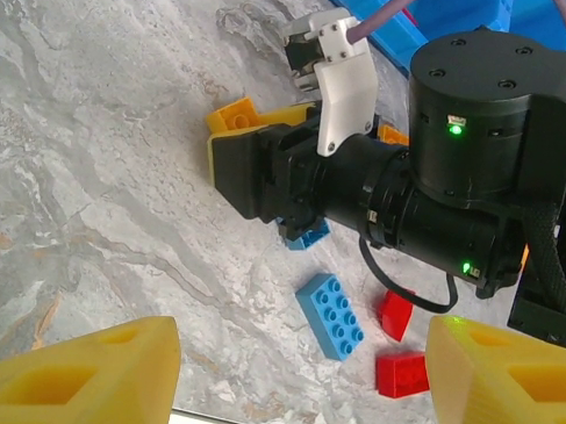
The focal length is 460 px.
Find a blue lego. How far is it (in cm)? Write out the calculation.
Location: (326, 304)
Opposite edges: (312, 278), (349, 354)
Size in the image = √((349 - 312)² + (354 - 278)²) = 85 px
True size ≈ 6.9 cm
Depth = focal length × true size / size in the image = 460 × 6.9 / 85 = 37.3 cm
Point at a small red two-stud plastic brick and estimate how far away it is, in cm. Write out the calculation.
Location: (400, 372)
Opposite edges: (399, 354), (404, 396)
Size in the image = √((404 - 399)² + (396 - 354)²) = 42 px
True size ≈ 3.7 cm
Depth = focal length × true size / size in the image = 460 × 3.7 / 42 = 40.5 cm
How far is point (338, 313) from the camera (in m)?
0.369
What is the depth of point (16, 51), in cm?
26.4
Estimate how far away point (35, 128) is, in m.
0.264
